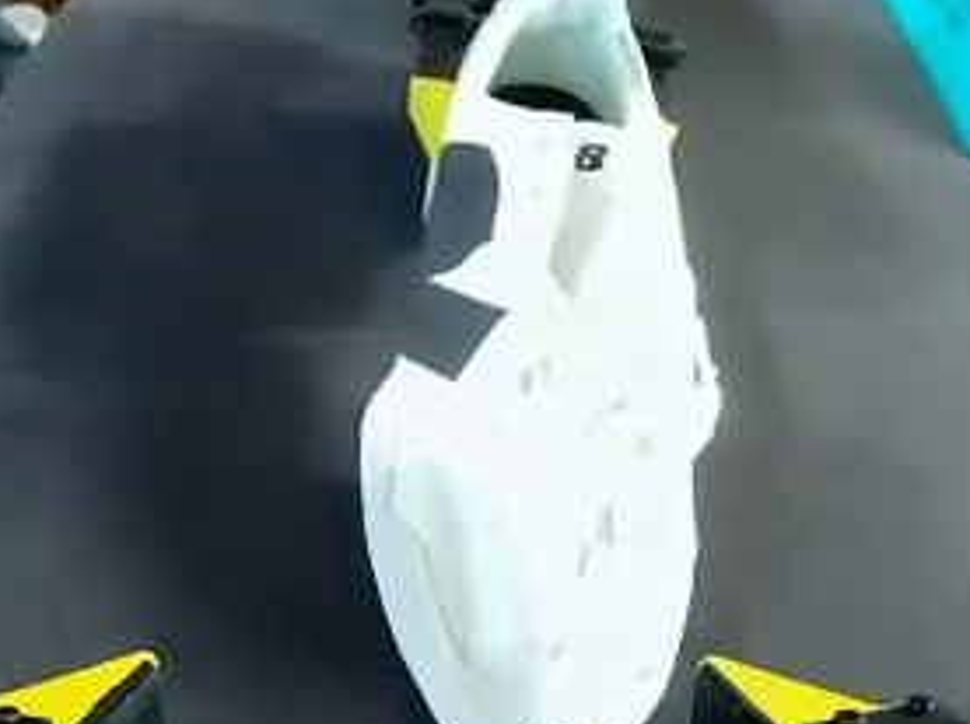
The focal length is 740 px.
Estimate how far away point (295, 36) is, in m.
0.406
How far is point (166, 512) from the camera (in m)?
0.269
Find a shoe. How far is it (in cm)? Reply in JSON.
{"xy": [537, 424], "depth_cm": 20.2}
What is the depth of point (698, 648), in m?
0.246
